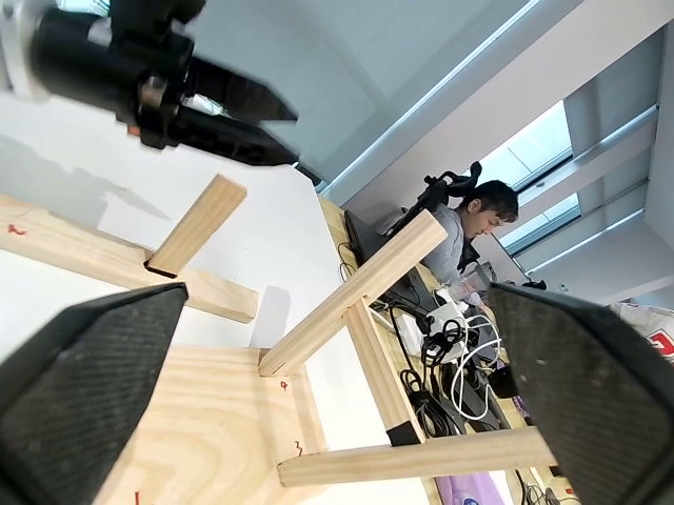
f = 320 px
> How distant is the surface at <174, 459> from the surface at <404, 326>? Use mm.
approximately 531 millimeters
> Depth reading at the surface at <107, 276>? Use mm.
approximately 273 millimeters
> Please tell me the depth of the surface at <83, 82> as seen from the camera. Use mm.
approximately 184 millimeters
